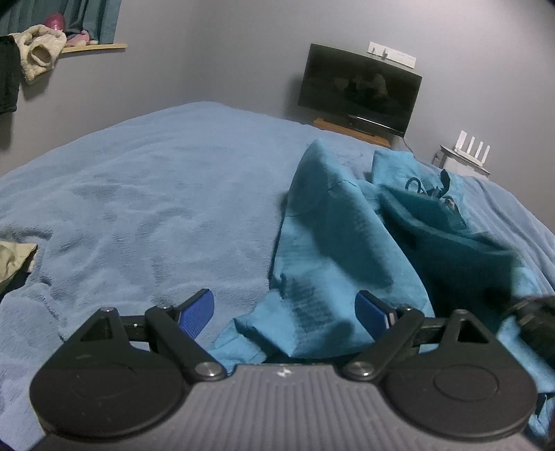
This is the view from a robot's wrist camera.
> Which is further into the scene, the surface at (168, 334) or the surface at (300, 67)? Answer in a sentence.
Of the surface at (168, 334) and the surface at (300, 67), the more distant from the viewpoint is the surface at (300, 67).
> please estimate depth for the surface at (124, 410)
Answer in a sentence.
The camera sees the surface at (124, 410) at a depth of 0.04 m.
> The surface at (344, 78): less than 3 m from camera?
Yes
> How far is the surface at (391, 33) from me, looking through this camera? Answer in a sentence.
From where the picture was taken, the surface at (391, 33) is about 1.30 m away.
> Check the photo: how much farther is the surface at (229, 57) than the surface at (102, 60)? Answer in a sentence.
The depth of the surface at (229, 57) minus the depth of the surface at (102, 60) comes out to 0.62 m.
